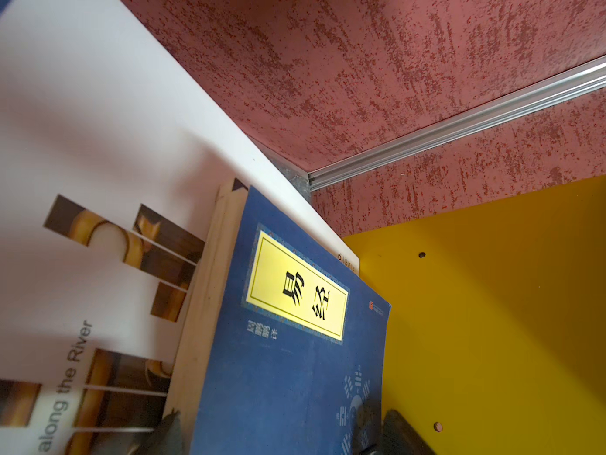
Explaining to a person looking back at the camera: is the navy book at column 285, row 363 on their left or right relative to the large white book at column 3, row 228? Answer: left
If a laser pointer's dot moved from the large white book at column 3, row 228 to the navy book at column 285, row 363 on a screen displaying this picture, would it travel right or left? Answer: right
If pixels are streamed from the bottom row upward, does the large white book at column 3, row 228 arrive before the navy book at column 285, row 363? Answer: no
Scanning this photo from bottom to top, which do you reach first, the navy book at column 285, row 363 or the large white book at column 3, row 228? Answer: the navy book
